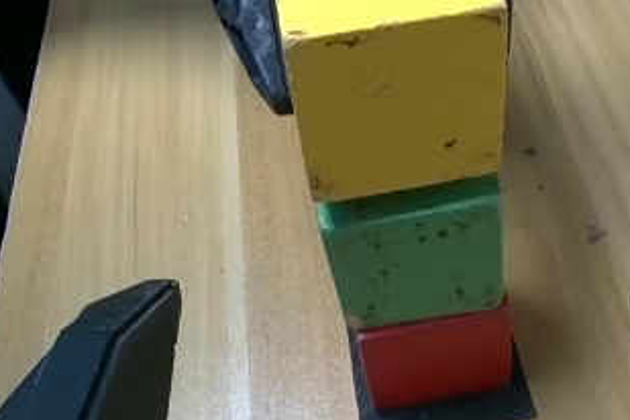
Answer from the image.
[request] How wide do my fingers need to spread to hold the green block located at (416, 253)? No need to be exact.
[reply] 39 mm.
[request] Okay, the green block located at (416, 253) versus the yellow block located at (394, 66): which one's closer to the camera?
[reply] The yellow block.
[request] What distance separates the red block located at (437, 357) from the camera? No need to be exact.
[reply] 212 mm.
